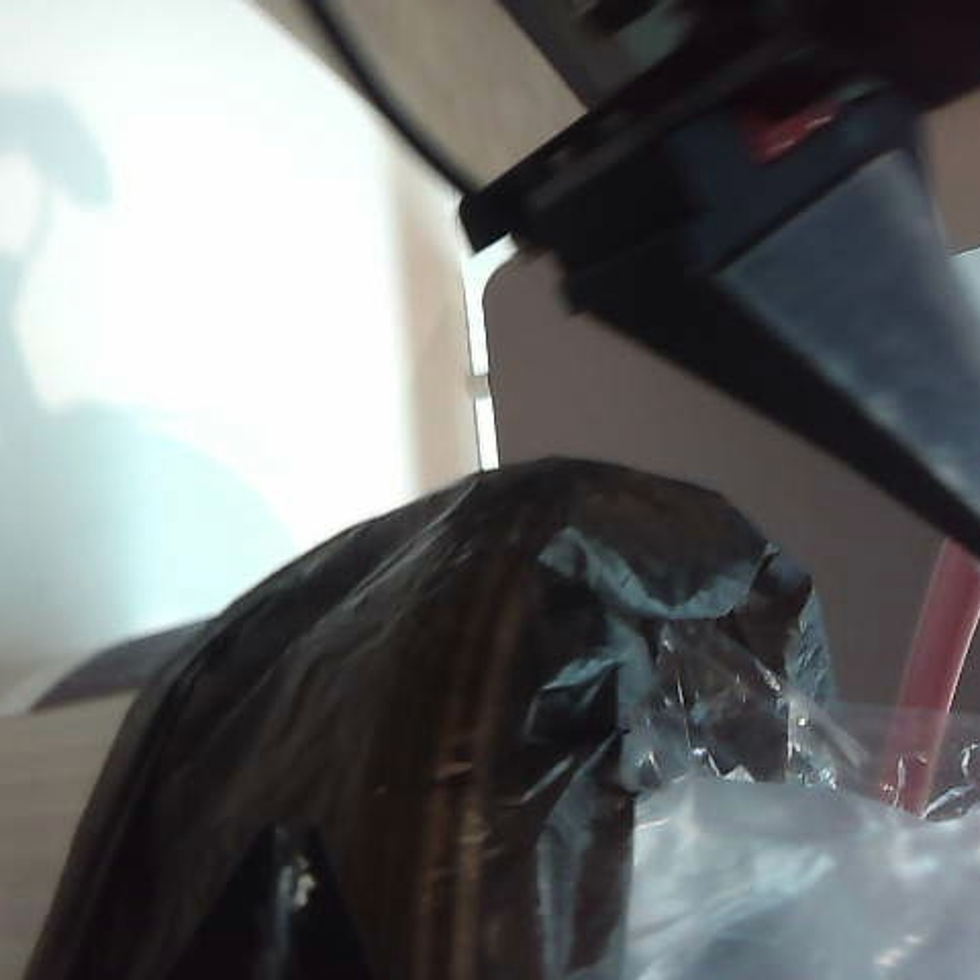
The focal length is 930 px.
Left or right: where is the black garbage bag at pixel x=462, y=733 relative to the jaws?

right

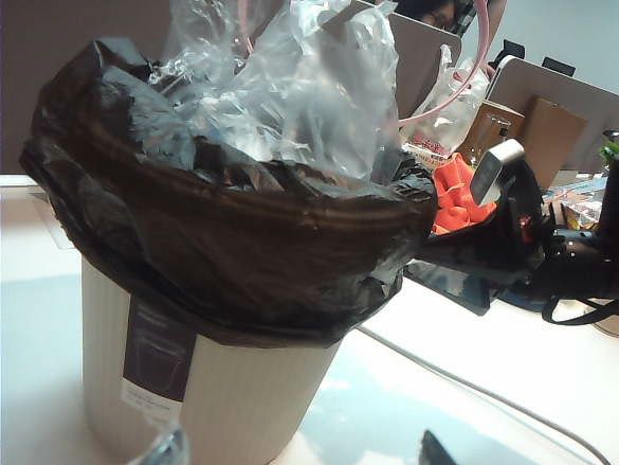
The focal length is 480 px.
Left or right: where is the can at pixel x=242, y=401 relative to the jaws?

left

